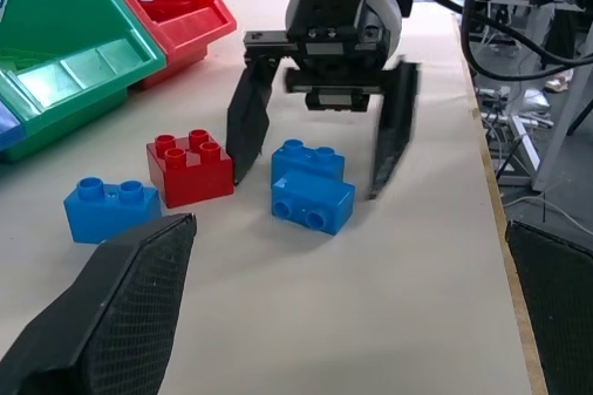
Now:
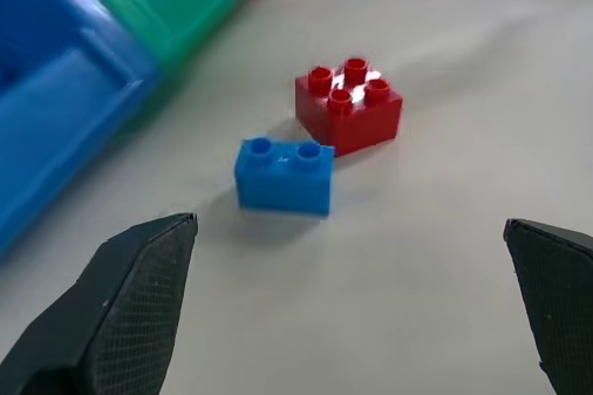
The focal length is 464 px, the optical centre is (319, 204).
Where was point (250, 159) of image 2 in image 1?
[79, 194]
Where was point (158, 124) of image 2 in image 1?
[20, 182]
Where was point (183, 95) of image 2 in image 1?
[52, 163]
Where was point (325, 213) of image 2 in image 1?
hidden
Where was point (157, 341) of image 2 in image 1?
on the gripper
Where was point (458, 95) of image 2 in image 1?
hidden
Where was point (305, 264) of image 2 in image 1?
hidden
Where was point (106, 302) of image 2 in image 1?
on the gripper
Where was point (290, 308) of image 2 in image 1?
hidden
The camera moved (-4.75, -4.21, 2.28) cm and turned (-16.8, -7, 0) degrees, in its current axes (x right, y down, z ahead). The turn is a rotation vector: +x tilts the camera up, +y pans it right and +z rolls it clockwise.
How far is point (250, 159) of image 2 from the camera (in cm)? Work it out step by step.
Match in image 1: (79, 194)
Lens distortion: small
Without the rotation = (79, 194) rotated by (16.8, 7, 0) degrees = (137, 57)
Shift in x = 137 − 250 = -113 px
Pixels from centre = 137 − 319 = -182 px
Depth = (focal length × move right − pixels from centre × move ahead) / shift = (464 × (-4.75) − (-182) × 2.28) / (-113) = (-2204 − (-414.96)) / (-113) = -1789.04 / (-113) = 15.8 cm
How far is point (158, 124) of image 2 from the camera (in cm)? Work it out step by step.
Match in image 1: (20, 182)
Lens distortion: small
Without the rotation = (20, 182) rotated by (16.8, 7, 0) degrees = (81, 46)
Shift in y = 46 − 124 = -78 px
Pixels from centre = 46 − 204 = -158 px
Depth = (focal length × move down − pixels from centre × move ahead) / shift = (464 × (-4.21) − (-158) × 2.28) / (-78) = (-1953.44 − (-360.24)) / (-78) = -1593.2 / (-78) = 20.4 cm
